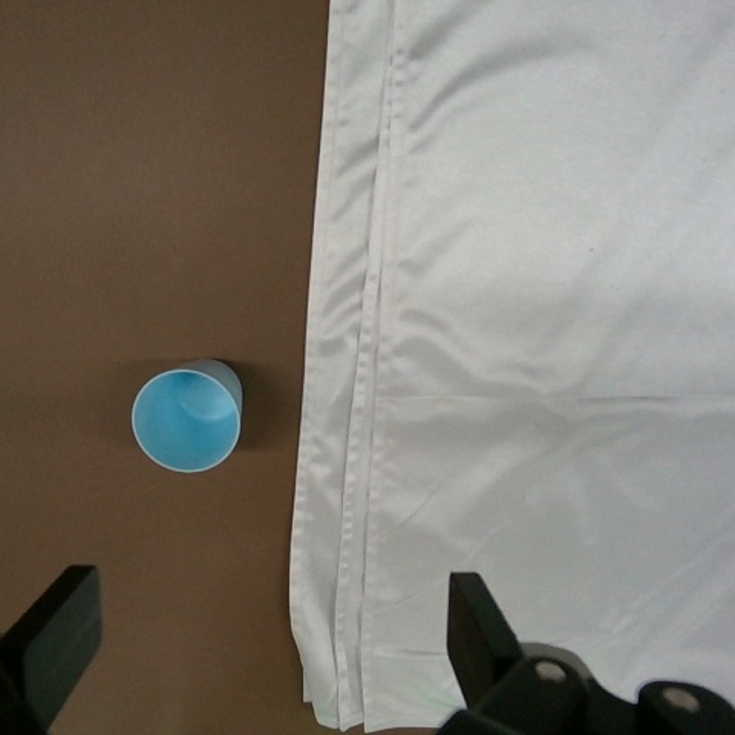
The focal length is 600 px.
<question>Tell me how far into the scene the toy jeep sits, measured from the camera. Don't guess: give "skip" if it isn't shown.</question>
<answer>skip</answer>
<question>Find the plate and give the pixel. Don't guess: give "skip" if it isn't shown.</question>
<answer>skip</answer>
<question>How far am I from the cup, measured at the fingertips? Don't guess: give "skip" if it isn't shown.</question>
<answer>The fingertips are 35 cm from the cup.</answer>
